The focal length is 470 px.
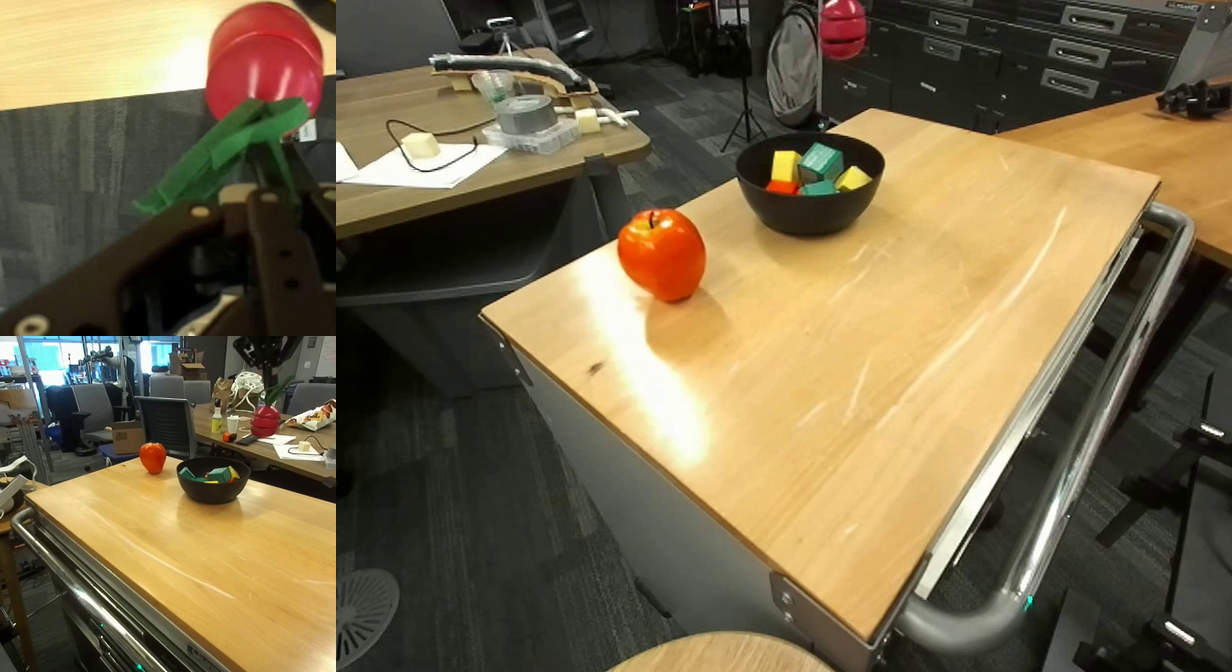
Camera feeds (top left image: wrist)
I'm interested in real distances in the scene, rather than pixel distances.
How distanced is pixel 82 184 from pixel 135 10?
1.484m

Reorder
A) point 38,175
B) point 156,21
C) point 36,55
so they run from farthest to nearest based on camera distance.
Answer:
point 38,175
point 36,55
point 156,21

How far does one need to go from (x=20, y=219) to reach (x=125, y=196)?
1.641ft

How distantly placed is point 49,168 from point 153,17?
4.826 ft

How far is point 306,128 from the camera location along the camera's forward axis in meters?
1.526

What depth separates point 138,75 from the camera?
16.75 inches

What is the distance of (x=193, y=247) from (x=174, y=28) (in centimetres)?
30.8

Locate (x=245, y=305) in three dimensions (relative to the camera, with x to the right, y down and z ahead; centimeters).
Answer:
(1.5, 2.6, 8.9)

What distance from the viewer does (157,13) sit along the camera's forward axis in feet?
1.261

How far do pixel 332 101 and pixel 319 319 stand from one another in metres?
1.469

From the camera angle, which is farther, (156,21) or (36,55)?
(36,55)

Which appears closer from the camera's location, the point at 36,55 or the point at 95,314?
the point at 95,314

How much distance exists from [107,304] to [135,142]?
1.565m

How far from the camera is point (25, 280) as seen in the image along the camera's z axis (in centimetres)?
235.5

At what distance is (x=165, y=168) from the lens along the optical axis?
1718 millimetres

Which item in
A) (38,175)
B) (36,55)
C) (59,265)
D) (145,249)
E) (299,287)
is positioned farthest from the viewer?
(59,265)

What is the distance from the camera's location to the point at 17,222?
2.046 m

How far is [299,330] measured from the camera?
2.90 inches

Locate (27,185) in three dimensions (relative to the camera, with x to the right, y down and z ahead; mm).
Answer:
(-540, 68, 1874)

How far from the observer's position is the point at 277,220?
10.7 cm

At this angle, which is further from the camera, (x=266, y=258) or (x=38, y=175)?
(x=38, y=175)

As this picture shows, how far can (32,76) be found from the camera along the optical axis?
1.448ft

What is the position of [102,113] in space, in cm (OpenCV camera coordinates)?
(-21.3, -18.2, 157.4)
